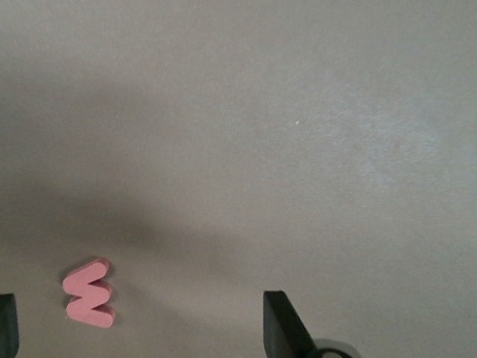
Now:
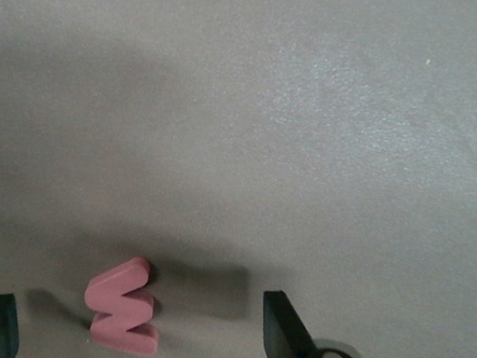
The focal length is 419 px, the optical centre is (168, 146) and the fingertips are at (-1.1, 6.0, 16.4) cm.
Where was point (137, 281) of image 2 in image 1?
[99, 274]
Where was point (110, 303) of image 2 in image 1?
[80, 289]
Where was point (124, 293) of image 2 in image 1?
[89, 282]
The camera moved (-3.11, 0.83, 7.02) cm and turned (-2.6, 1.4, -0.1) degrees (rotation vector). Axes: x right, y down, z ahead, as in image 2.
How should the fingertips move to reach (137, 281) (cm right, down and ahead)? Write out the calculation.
Match in image 1: (99, 274)
Lens distortion: small
Without the rotation = (99, 274) rotated by (2.6, -1.4, 0.1) degrees = (89, 254)
Parallax in x = 89 − 137 = -48 px
Pixels from centre = 89 − 168 = -79 px
Depth = (focal length × move right − pixels from centre × move ahead) ÷ parallax = (419 × (-3.11) − (-79) × 7.02) ÷ (-48) = (-1303.09 − (-554.58)) ÷ (-48) = -748.51 ÷ (-48) = 15.6 cm
Right of the camera = (x − centre x) × depth ÷ focal length = (137 − 168) × 15.6 ÷ 419 = -1.2 cm
Down from the camera = (y − centre y) × depth ÷ focal length = (281 − 146) × 15.6 ÷ 419 = 5.0 cm
Offset = (right, down, depth) − fingertips = (-1.2, 5.0, 15.6) − (-1.1, 6.0, 16.4) = (-0.1, -1.0, -0.8) cm
Would the fingertips close on that exact spot? maybe
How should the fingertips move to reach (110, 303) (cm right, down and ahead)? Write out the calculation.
Match in image 1: (80, 289)
Lens distortion: small
Without the rotation = (80, 289) rotated by (2.6, -1.4, 0.1) degrees = (70, 269)
Parallax in x = 70 − 110 = -40 px
Pixels from centre = 70 − 168 = -98 px
Depth = (focal length × move right − pixels from centre × move ahead) ÷ parallax = (419 × (-3.11) − (-98) × 7.02) ÷ (-40) = (-1303.09 − (-687.96)) ÷ (-40) = -615.13 ÷ (-40) = 15.4 cm
Right of the camera = (x − centre x) × depth ÷ focal length = (110 − 168) × 15.4 ÷ 419 = -2.1 cm
Down from the camera = (y − centre y) × depth ÷ focal length = (303 − 146) × 15.4 ÷ 419 = 5.8 cm
Offset = (right, down, depth) − fingertips = (-2.1, 5.8, 15.4) − (-1.1, 6.0, 16.4) = (-1.0, -0.2, -1.0) cm
Would the fingertips close on that exact spot? yes
